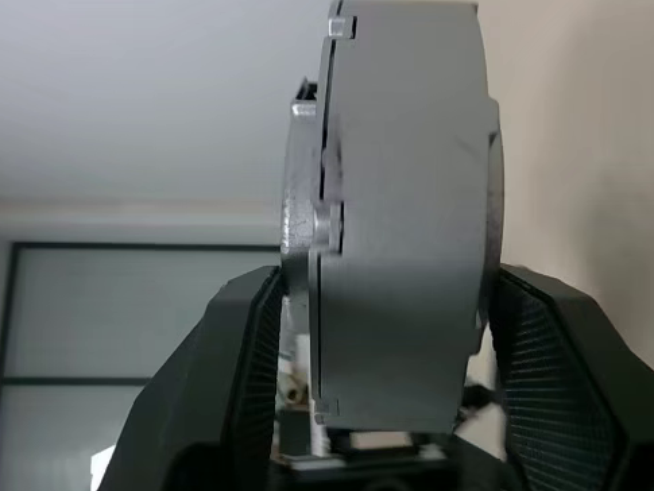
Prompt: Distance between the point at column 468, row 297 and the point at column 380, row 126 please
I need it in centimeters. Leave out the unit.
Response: 3.2

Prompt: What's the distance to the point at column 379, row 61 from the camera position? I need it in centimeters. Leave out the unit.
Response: 9.7

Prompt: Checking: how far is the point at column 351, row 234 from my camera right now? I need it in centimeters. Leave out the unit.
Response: 8.7

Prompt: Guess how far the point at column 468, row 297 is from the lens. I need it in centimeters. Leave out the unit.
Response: 8.7

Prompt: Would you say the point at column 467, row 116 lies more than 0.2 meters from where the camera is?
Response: nope

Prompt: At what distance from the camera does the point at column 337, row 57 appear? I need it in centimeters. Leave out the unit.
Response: 9.8

